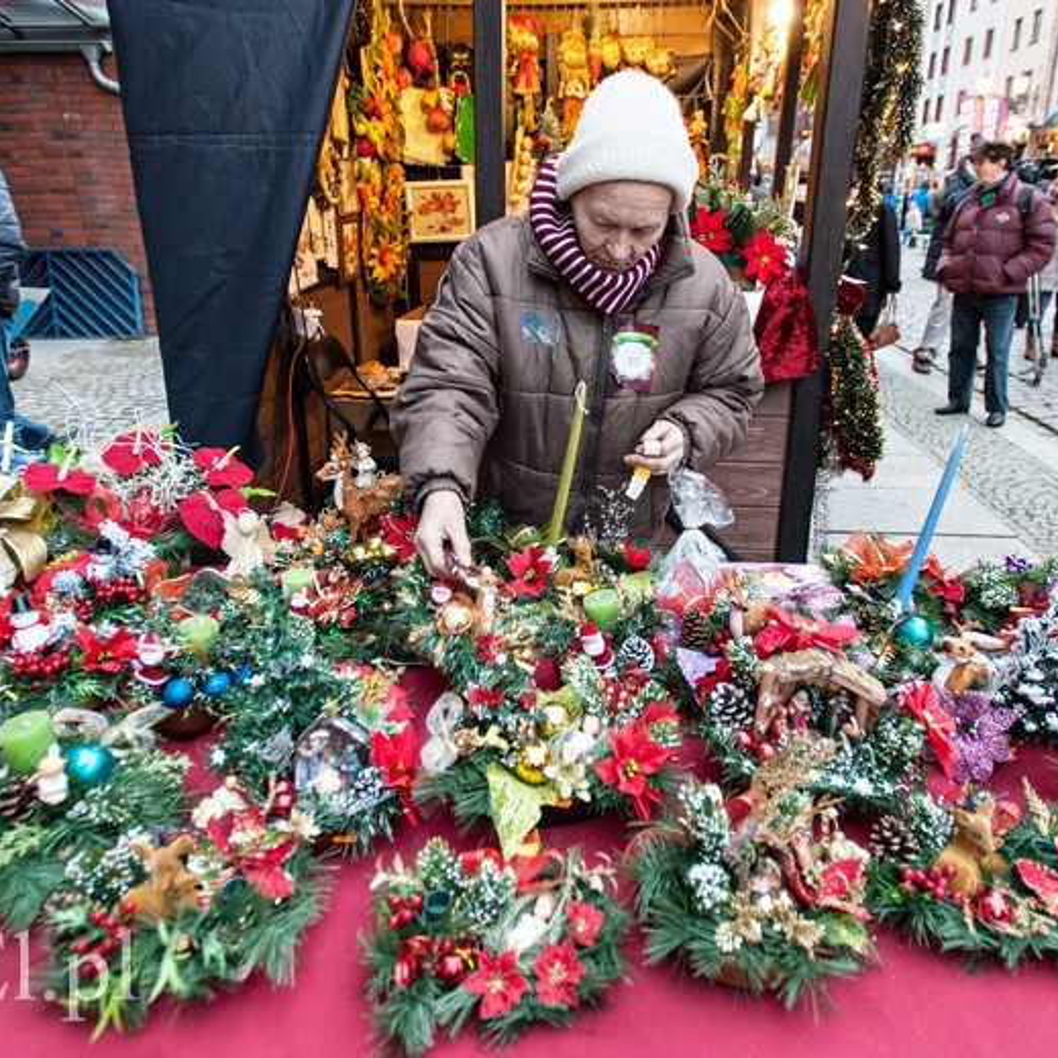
[request] Please work out how wide the striped scarf at [569, 249] is. Give it in m. Return JSON.
[reply] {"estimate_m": 0.16}
[request] The blue candle at [930, 524], length end to end (m)? Return JSON.
[reply] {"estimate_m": 0.24}
[request] Which has more distance from the camera: the blue candle at [930, 524] or the striped scarf at [569, 249]? Return JSON.
[reply] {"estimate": "striped scarf"}
[request] Between the white plastic bag at [692, 539] and the blue candle at [930, 524], what's the distance (m)? Return JSON.
[reply] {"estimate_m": 0.34}
